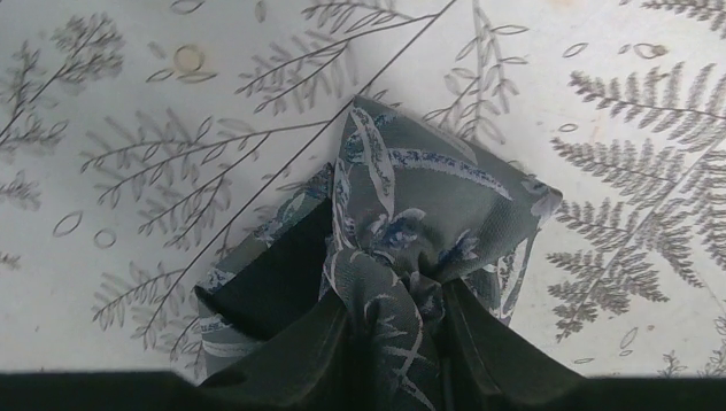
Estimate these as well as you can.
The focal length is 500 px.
Along the camera's viewing axis, the surface at x=176, y=218 is 158 mm out.
The direct distance between the surface at x=511, y=109 and the surface at x=572, y=186 works out to 32 mm.
The surface at x=241, y=287 and the surface at x=327, y=309 are 54 mm apart.
Between the surface at x=176, y=218 and the surface at x=140, y=288, the distance is 28 mm.
